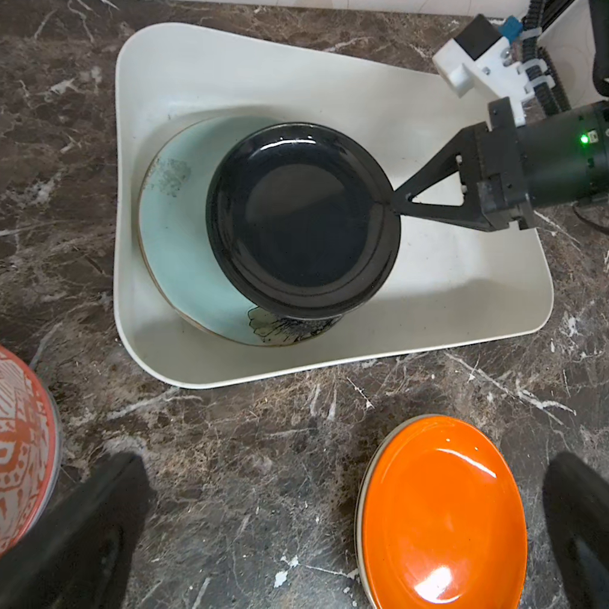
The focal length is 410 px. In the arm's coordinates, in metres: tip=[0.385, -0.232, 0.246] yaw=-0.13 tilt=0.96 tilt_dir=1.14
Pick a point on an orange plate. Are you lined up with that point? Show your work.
Orange plate: pixel (439, 510)
Going straight down, the gripper lands at: (210, 461)
Offset right in the image ≈ 0.184 m
Offset up in the image ≈ -0.037 m
Image right, in the arm's axes = (cos(yaw), sin(yaw)) = (cos(-0.13), sin(-0.13)) = (0.992, -0.130)
Image up, in the arm's axes = (-sin(yaw), cos(yaw)) = (0.130, 0.992)
Move = offset right × image right + offset up × image up = 0.184 × (0.992, -0.130) + (-0.037) × (0.130, 0.992) = (0.178, -0.061) m
New position = tip + move = (0.385, -0.232) + (0.178, -0.061) = (0.563, -0.293) m
Length of the move = √(0.178² + (-0.061)²) = 0.188 m
Lined up (within 0.02 m)? 0.188 ≥ 0.02, so no
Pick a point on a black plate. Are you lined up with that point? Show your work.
Black plate: pixel (302, 221)
Going straight down, the gripper lands at: (210, 461)
Offset right in the image ≈ 0.043 m
Offset up in the image ≈ 0.158 m
Image right, in the arm's axes = (cos(yaw), sin(yaw)) = (cos(-0.13), sin(-0.13)) = (0.992, -0.130)
Image up, in the arm's axes = (-sin(yaw), cos(yaw)) = (0.130, 0.992)
Move = offset right × image right + offset up × image up = 0.043 × (0.992, -0.130) + 0.158 × (0.130, 0.992) = (0.063, 0.151) m
New position = tip + move = (0.385, -0.232) + (0.063, 0.151) = (0.448, -0.081) m
Length of the move = √(0.063² + 0.151²) = 0.164 m
Lined up (within 0.02 m)? 0.164 ≥ 0.02, so no
